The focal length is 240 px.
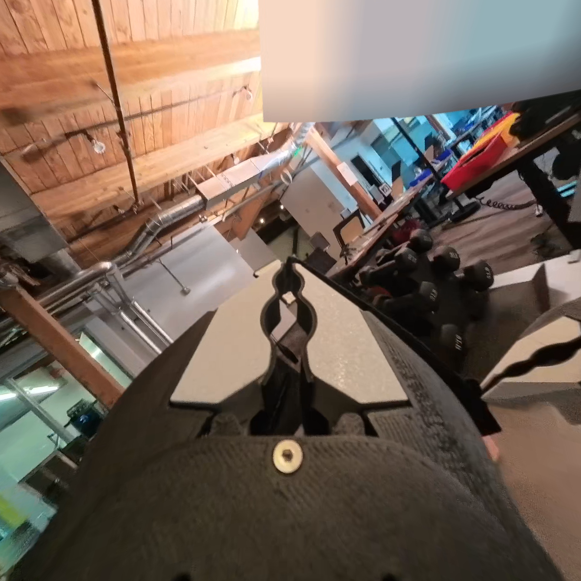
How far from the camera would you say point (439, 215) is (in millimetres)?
4150

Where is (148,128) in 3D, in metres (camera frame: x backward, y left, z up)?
(-2.890, 1.688, 1.921)

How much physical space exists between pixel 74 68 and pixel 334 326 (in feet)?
9.56

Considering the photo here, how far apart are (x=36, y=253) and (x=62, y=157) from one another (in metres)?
1.12

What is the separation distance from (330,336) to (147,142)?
395.3 cm

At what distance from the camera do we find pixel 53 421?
120.54 inches

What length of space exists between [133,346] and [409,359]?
4.86 meters

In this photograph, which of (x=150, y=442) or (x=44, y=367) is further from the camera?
(x=44, y=367)

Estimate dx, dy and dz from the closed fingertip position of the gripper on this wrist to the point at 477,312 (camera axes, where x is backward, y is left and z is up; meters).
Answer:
(-0.474, -0.482, -0.071)

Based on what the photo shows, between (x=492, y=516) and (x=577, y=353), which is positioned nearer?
(x=492, y=516)

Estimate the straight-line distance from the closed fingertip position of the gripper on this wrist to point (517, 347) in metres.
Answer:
0.23

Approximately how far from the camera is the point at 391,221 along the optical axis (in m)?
3.05

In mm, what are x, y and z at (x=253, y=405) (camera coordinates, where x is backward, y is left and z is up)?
(-69, 11, -32)

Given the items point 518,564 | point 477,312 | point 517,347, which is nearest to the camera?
point 518,564

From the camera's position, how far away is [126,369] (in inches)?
137.81

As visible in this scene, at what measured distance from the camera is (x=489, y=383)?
21.8 centimetres

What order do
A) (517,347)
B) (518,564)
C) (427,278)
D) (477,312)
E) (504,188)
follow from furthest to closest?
(504,188) > (477,312) > (427,278) > (517,347) > (518,564)

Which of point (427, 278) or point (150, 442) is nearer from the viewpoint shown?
point (150, 442)

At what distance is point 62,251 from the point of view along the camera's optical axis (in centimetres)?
239.6

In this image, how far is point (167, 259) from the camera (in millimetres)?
4750

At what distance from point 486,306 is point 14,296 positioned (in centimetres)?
340.6

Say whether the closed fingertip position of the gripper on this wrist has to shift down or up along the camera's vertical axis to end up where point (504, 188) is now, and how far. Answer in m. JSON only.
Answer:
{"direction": "up", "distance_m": 1.336}

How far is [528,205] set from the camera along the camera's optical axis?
2069 millimetres

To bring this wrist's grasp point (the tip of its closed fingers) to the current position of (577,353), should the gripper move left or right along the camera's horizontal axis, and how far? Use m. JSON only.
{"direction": "right", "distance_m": 0.223}

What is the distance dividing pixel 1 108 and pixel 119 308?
9.853 ft

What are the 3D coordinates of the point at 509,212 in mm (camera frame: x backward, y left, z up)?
(-2573, -2311, 826)

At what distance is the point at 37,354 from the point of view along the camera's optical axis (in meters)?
3.16
